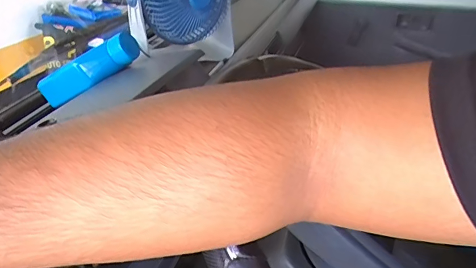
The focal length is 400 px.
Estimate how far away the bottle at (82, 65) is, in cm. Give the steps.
Endpoints: (43, 97), (137, 41)
Physical span ≈ 15.0 cm
Span in pixels = sqrt((137 - 43)^2 + (97 - 41)^2) = 109 px
Depth = focal length * physical span / span in pixels = 400 * 15.0 / 109 = 55.0 cm
